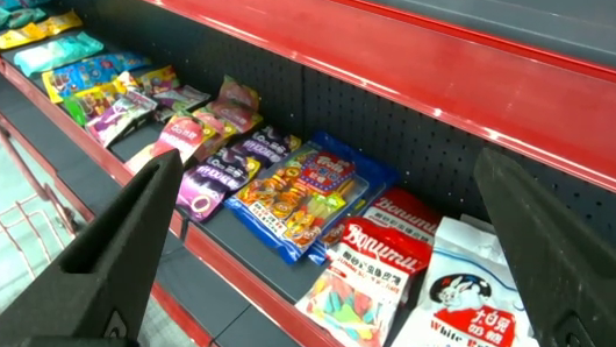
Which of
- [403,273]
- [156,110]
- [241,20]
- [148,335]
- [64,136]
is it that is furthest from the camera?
[64,136]

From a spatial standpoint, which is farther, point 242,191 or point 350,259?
point 242,191

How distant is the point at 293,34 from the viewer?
0.21 m

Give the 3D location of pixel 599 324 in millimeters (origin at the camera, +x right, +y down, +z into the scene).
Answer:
(55, 28, 73)

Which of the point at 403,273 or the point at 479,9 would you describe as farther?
the point at 403,273

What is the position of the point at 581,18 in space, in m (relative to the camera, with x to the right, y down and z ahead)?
(0.119, -0.068, 0.170)

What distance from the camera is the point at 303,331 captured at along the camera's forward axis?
507 millimetres

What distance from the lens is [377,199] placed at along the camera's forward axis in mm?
640

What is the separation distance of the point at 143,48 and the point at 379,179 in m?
0.80

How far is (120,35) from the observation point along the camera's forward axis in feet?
3.66

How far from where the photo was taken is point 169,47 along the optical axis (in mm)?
958

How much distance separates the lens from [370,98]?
0.62 m

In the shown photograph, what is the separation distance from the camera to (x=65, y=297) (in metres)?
0.07

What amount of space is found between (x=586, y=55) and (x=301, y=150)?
0.55 m

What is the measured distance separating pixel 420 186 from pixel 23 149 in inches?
62.75

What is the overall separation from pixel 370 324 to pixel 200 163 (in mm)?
418

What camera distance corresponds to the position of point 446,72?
0.17 meters

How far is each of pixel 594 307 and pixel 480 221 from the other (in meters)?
0.54

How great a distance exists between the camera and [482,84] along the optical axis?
163 millimetres

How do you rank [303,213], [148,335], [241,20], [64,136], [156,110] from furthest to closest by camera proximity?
[64,136] → [148,335] → [156,110] → [303,213] → [241,20]

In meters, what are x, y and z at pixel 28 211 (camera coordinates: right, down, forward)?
(-0.967, 0.131, 1.295)

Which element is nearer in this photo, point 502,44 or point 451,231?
point 502,44

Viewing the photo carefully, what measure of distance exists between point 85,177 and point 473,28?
1.39 meters
